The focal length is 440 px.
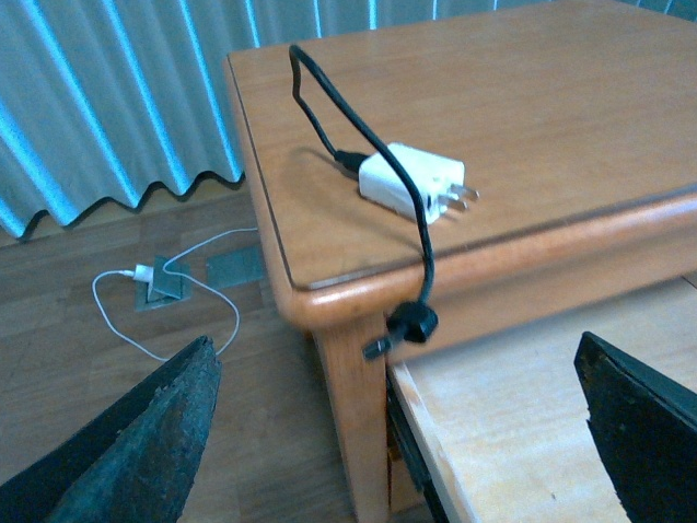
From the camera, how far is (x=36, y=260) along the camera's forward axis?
3.430ft

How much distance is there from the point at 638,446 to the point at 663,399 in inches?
0.46

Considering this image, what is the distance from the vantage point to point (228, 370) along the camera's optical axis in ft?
2.603

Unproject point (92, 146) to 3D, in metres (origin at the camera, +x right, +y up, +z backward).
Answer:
(-0.604, 0.272, -1.025)

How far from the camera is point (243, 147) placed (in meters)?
0.336

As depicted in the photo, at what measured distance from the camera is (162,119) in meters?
1.047

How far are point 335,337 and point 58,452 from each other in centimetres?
18.2

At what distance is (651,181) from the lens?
0.847ft

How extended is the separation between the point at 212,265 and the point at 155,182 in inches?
14.26

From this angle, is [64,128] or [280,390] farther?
[64,128]

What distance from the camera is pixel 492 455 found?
1.117 feet

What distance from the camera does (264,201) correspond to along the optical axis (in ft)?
0.892

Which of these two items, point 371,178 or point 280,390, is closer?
point 371,178

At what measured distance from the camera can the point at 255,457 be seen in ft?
2.192

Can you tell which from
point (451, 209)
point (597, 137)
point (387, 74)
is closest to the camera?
point (451, 209)

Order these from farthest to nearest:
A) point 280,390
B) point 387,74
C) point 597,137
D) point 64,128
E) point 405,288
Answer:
point 64,128, point 280,390, point 387,74, point 597,137, point 405,288

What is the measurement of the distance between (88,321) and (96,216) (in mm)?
389

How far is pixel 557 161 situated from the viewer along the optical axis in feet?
0.920

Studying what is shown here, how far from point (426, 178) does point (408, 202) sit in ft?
0.050

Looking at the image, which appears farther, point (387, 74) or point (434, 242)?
point (387, 74)

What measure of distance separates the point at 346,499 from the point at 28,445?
0.530 m

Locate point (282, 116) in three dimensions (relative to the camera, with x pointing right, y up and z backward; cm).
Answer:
(-5.4, 11.8, -35.8)

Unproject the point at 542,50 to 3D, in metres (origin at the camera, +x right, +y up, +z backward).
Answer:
(0.198, 0.215, -0.446)
